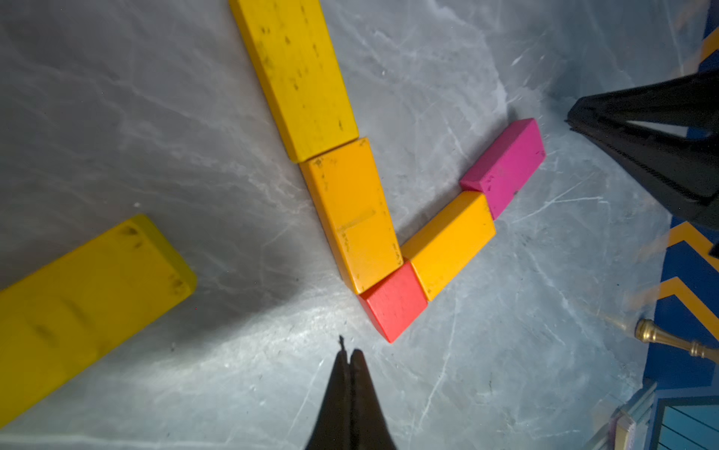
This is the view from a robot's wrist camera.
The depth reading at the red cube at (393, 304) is 5 in.
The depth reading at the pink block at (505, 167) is 6 in.
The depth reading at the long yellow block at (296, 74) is 4 in.
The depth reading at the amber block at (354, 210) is 4 in.
